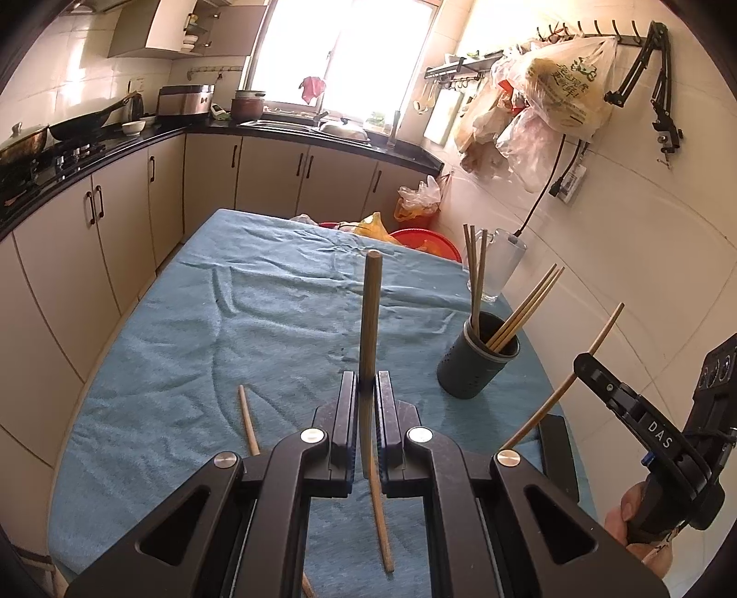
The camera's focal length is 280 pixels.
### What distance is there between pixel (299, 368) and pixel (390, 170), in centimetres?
About 133.4 cm, straight-line.

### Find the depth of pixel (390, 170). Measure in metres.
Approximately 1.379 m.

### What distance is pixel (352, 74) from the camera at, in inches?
Around 57.0 in.

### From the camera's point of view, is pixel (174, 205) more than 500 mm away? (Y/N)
Y

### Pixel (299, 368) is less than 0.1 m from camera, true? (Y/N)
N

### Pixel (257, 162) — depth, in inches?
50.5 in from the camera.

